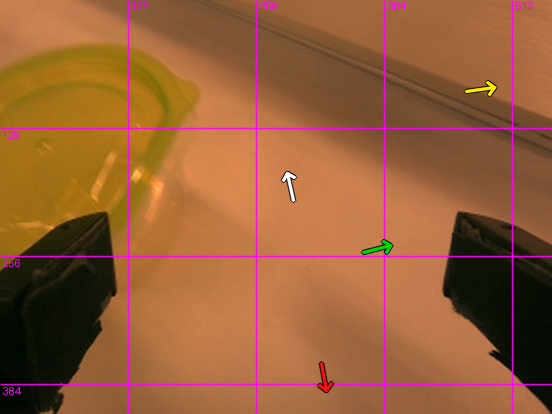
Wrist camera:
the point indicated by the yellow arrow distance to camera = 18cm
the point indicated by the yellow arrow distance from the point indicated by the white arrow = 10cm
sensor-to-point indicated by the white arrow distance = 18cm
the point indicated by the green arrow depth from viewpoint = 16cm
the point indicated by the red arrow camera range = 14cm
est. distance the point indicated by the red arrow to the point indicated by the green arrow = 6cm
